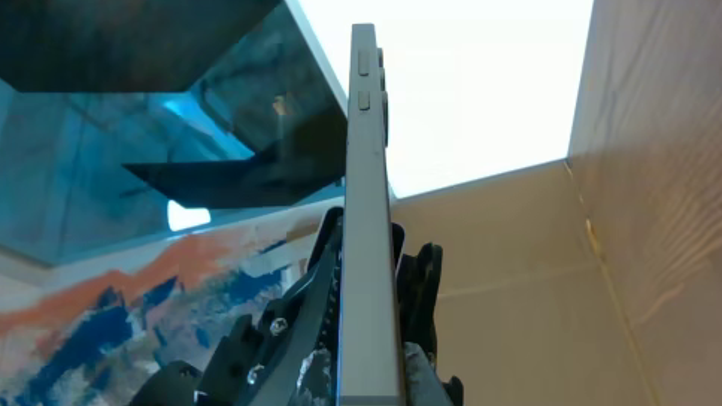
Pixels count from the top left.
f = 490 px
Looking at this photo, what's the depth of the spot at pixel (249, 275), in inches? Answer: 40.8 in
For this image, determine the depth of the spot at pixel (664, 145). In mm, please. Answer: 519 mm
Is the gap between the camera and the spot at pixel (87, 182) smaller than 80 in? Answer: Yep
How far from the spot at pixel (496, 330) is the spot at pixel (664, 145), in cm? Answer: 47.0 cm
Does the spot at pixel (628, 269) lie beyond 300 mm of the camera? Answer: Yep
